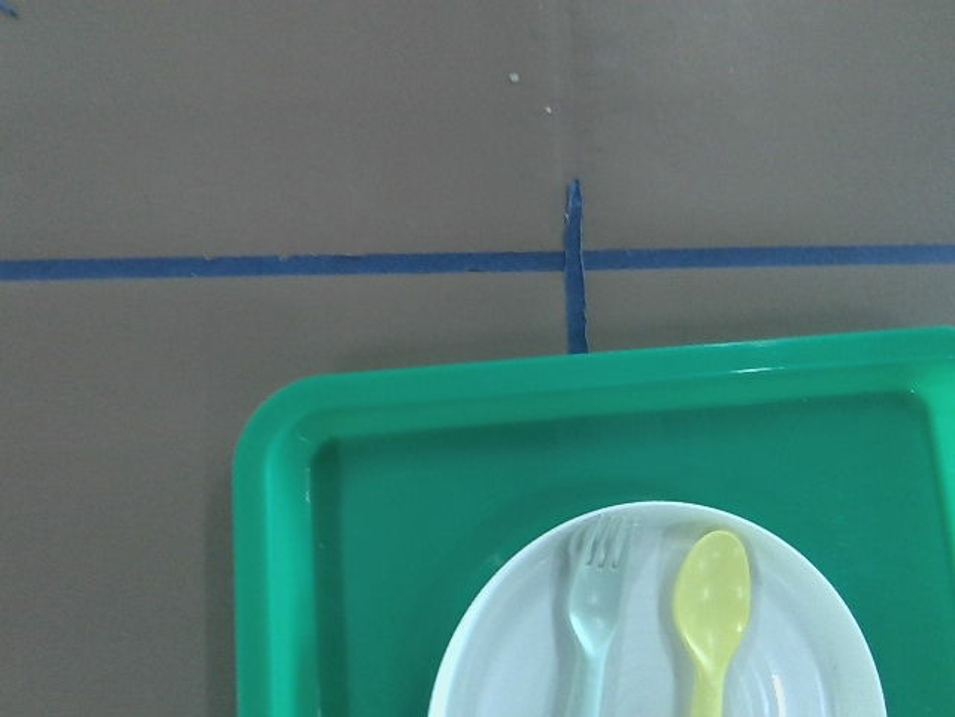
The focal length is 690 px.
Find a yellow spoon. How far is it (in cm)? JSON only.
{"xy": [714, 586], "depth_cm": 29.4}
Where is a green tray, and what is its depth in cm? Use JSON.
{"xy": [390, 486], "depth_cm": 30.3}
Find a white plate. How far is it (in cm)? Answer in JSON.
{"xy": [803, 660], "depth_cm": 29.9}
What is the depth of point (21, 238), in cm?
31.1
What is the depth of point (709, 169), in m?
0.34
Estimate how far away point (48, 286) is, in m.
0.31
